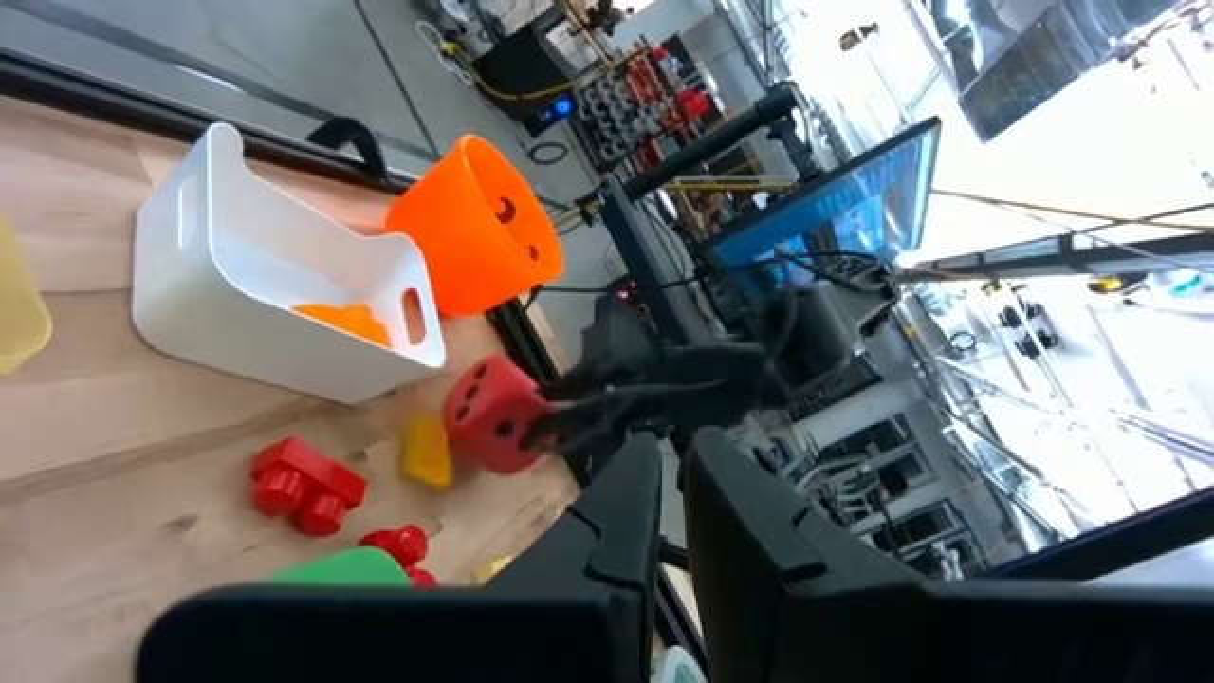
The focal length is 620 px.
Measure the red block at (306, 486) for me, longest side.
63mm

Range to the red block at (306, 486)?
382mm

